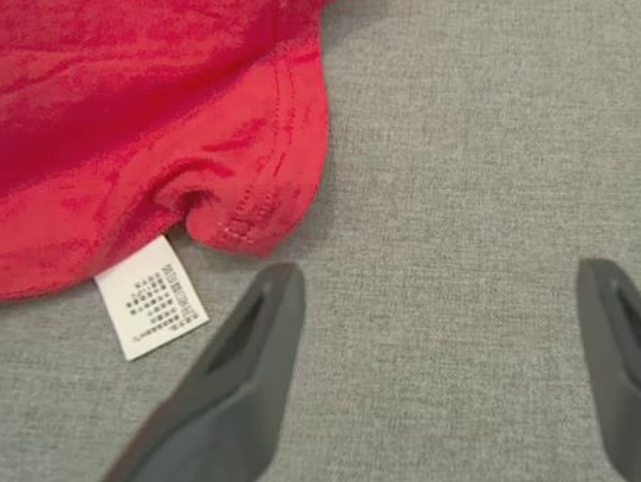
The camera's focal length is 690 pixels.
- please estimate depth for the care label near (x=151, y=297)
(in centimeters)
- About 21 centimeters.
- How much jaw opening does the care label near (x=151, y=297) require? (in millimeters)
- Looks like 26 millimeters.
